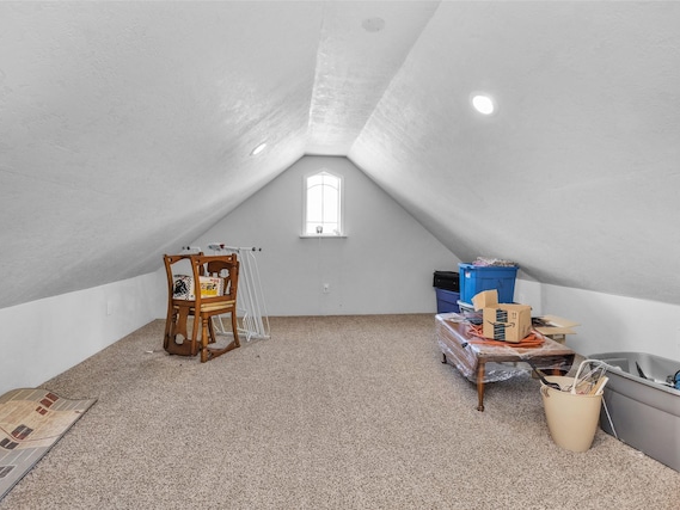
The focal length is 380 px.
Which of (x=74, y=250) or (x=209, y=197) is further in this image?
(x=209, y=197)

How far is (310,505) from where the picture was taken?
150 centimetres

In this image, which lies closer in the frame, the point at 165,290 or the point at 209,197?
the point at 209,197

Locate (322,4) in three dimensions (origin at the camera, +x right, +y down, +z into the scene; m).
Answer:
(-0.08, -1.10, 1.66)

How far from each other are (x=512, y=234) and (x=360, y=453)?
7.18 feet

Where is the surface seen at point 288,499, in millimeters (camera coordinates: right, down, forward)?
(-205, 993, 1542)

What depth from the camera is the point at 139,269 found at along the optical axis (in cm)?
426

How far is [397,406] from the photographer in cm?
239

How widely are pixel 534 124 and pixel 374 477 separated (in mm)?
1833

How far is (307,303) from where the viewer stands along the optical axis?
534cm

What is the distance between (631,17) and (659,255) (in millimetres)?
1463

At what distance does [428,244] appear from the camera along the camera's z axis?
5.44 meters

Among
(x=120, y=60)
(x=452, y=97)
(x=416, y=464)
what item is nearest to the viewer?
(x=120, y=60)

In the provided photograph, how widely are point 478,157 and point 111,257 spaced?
9.52 feet

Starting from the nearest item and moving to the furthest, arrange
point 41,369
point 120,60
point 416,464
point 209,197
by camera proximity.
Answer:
point 120,60, point 416,464, point 41,369, point 209,197

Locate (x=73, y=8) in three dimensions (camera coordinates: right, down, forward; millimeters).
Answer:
(-667, -618, 980)

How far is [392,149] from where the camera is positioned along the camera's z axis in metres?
3.60

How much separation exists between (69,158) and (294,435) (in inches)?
65.9

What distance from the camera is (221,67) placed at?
171cm

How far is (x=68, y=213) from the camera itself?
1950mm

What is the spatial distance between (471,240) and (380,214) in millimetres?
1600

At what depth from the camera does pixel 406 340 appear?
13.1 feet

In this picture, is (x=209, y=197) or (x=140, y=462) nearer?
(x=140, y=462)
